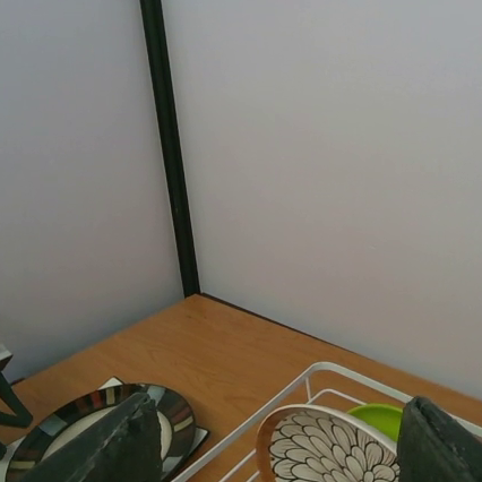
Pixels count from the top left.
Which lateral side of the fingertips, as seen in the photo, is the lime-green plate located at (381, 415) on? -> Right
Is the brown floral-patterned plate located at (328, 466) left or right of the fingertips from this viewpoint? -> Right
